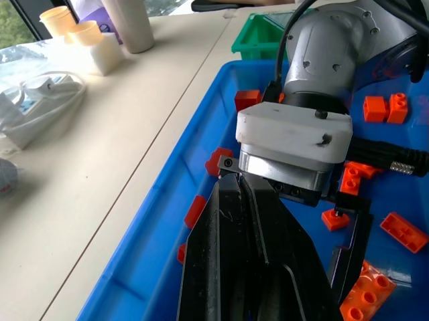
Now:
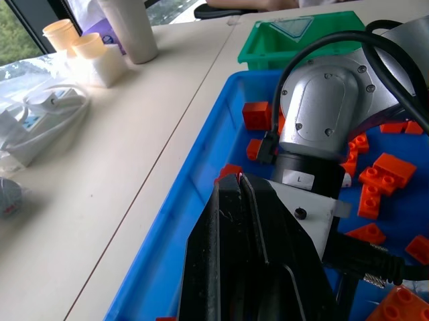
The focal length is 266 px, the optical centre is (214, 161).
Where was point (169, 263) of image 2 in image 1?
[160, 236]
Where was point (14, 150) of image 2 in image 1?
[10, 132]
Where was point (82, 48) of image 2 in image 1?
[79, 35]
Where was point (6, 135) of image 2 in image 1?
[2, 117]
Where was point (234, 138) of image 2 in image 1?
[226, 124]
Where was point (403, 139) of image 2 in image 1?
[384, 128]
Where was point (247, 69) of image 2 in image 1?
[240, 58]
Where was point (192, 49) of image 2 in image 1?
[188, 41]
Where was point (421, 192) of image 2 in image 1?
[398, 175]
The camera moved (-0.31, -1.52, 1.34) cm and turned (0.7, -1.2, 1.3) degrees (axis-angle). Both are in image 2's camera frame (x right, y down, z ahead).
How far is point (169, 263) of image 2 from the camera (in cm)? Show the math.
Match in image 1: (160, 236)
Lens distortion: small
Without the rotation = (160, 236) rotated by (-0.7, 1.2, -1.3) degrees = (167, 240)
Disparity in y = 240 − 263 = -23 px
Pixels from centre = 240 − 161 = 79 px
Depth = (focal length × move down − pixels from centre × move ahead) ÷ disparity = (266 × (-1.52) − 79 × 1.34) ÷ (-23) = (-404.32 − 105.86) ÷ (-23) = -510.18 ÷ (-23) = 22.2 cm
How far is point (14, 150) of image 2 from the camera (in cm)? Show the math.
Match in image 1: (10, 132)
Lens distortion: small
Without the rotation = (10, 132) rotated by (-0.7, 1.2, -1.3) degrees = (18, 140)
Disparity in y = 140 − 150 = -10 px
Pixels from centre = 140 − 161 = -21 px
Depth = (focal length × move down − pixels from centre × move ahead) ÷ disparity = (266 × (-1.52) − (-21) × 1.34) ÷ (-10) = (-404.32 − (-28.14)) ÷ (-10) = -376.18 ÷ (-10) = 37.6 cm
